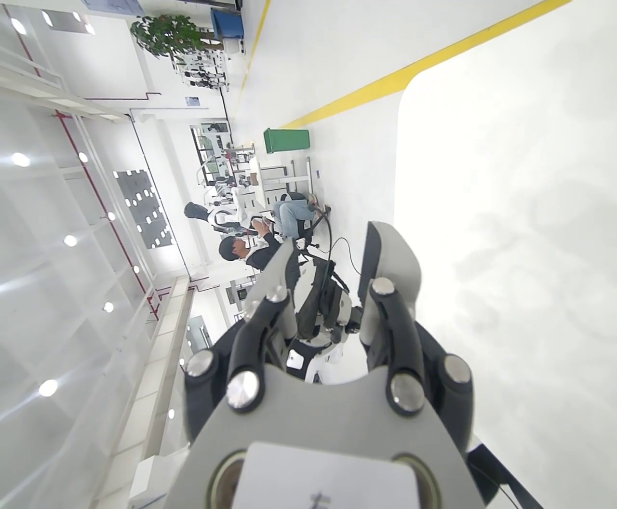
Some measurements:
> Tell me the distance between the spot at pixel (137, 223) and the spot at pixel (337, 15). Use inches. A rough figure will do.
286 in
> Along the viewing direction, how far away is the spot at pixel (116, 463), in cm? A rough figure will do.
408 cm
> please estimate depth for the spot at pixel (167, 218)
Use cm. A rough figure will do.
636 cm
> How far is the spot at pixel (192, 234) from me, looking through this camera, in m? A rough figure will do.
6.74 m
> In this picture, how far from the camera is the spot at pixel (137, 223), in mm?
6137 mm
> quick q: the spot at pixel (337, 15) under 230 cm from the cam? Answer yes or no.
yes
